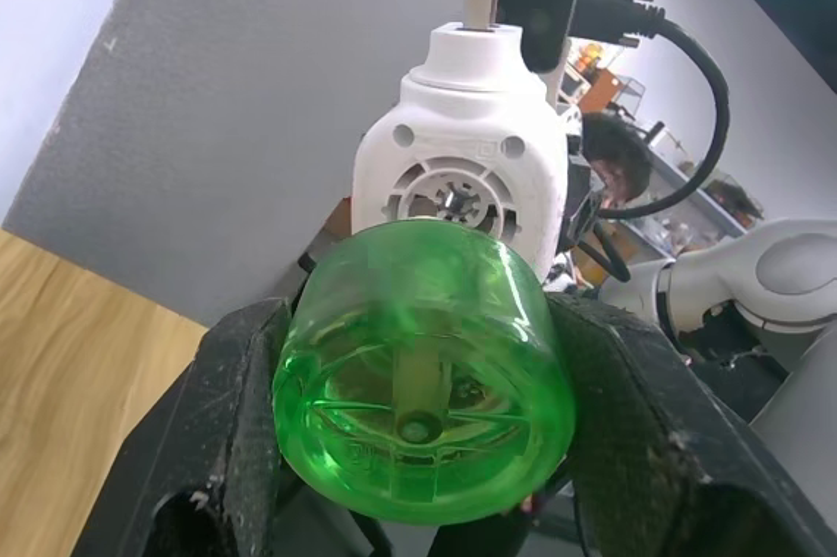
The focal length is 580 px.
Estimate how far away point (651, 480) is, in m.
0.062
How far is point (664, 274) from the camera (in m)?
0.338
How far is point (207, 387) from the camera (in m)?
0.069
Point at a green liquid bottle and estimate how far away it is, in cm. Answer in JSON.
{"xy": [424, 399], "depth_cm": 8.3}
